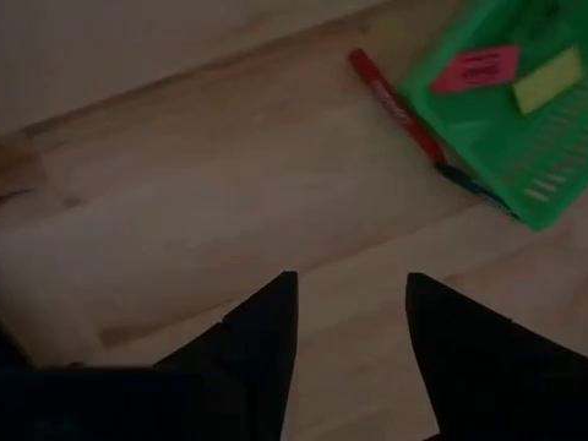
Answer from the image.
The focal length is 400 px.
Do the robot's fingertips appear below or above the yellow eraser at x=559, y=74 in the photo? below
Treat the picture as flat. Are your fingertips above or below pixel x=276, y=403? above
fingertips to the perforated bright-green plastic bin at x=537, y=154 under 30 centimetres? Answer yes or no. yes
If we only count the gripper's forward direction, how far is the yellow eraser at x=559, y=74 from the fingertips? 6.5 inches
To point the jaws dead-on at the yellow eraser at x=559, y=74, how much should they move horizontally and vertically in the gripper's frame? right 5.4 inches / up 2.4 inches
